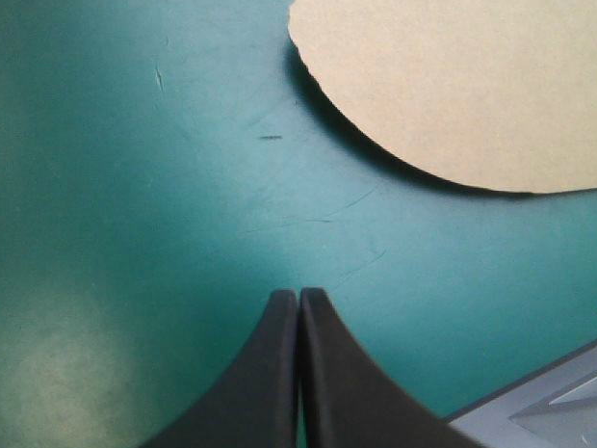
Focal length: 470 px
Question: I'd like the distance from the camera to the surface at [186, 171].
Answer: 7.3 inches

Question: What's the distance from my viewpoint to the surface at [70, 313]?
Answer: 6.9 inches

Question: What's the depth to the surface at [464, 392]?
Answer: 7.2 inches

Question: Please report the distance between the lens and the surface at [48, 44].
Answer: 7.3 inches

